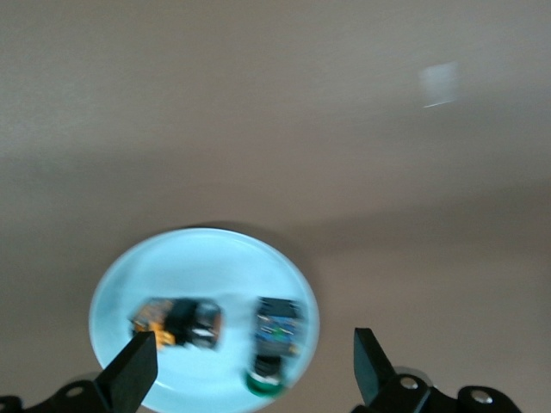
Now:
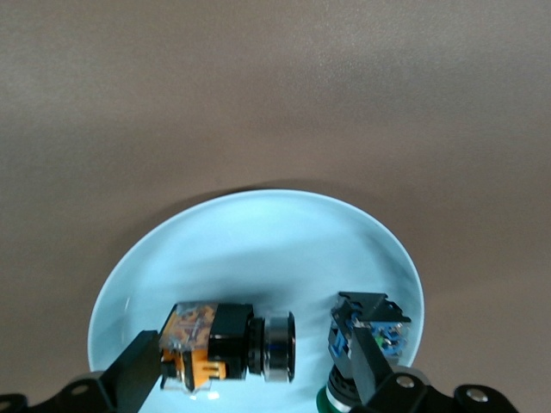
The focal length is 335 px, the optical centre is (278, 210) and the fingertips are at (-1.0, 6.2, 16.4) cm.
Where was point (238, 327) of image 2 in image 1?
[183, 313]
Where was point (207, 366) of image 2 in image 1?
[163, 336]
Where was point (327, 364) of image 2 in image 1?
[254, 350]
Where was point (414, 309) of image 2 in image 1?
[308, 311]
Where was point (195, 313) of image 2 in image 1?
[159, 304]
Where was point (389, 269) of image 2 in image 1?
[291, 284]
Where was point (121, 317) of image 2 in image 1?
[111, 303]
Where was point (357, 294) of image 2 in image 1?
[270, 299]
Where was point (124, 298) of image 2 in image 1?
[113, 291]
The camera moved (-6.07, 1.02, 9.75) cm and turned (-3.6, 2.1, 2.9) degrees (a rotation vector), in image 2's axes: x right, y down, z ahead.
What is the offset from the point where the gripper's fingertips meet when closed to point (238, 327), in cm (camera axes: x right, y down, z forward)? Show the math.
Match in image 1: (183, 313)
Lens distortion: small
Without the rotation = (183, 313) rotated by (3.6, -2.1, -2.9) degrees = (176, 296)
Parallax in x = 176 − 238 = -62 px
Pixels from centre = 176 − 278 = -102 px
Depth = (focal length × move right − pixels from centre × move ahead) ÷ parallax = (335 × (-6.07) − (-102) × 9.75) ÷ (-62) = (-2033.45 − (-994.5)) ÷ (-62) = -1038.95 ÷ (-62) = 16.8 cm
Right of the camera = (x − centre x) × depth ÷ focal length = (238 − 278) × 16.8 ÷ 335 = -2.0 cm
Down from the camera = (y − centre y) × depth ÷ focal length = (327 − 210) × 16.8 ÷ 335 = 5.9 cm
From the fingertips = (right, down, depth) − fingertips = (-2.0, 5.9, 16.8) − (-1.0, 6.2, 16.4) = (-1.0, -0.3, 0.4) cm
If I closed now, would that point be between the fingertips? yes
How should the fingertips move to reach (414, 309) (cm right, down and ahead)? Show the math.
Match in image 1: (308, 311)
Lens distortion: small
Without the rotation = (308, 311) rotated by (3.6, -2.1, -2.9) degrees = (300, 287)
Parallax in x = 300 − 414 = -114 px
Pixels from centre = 300 − 278 = 22 px
Depth = (focal length × move right − pixels from centre × move ahead) ÷ parallax = (335 × (-6.07) − 22 × 9.75) ÷ (-114) = (-2033.45 − 214.5) ÷ (-114) = -2247.95 ÷ (-114) = 19.7 cm
Right of the camera = (x − centre x) × depth ÷ focal length = (414 − 278) × 19.7 ÷ 335 = 8.0 cm
Down from the camera = (y − centre y) × depth ÷ focal length = (309 − 210) × 19.7 ÷ 335 = 5.8 cm
From the fingertips = (right, down, depth) − fingertips = (8.0, 5.8, 19.7) − (-1.0, 6.2, 16.4) = (9.0, -0.4, 3.3) cm
If I closed now, would that point be between the fingertips? no
